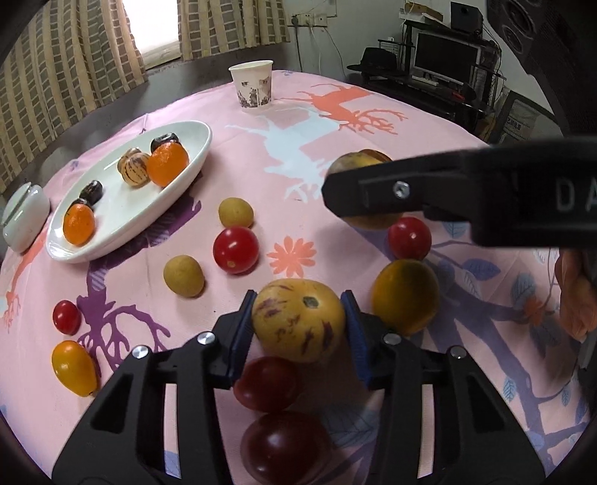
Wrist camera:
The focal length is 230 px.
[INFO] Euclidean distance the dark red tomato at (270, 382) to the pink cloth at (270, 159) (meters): 0.209
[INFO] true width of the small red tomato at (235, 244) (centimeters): 2.9
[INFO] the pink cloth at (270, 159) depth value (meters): 0.233
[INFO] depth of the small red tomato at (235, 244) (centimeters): 13.6
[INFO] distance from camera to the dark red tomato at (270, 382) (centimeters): 8.4
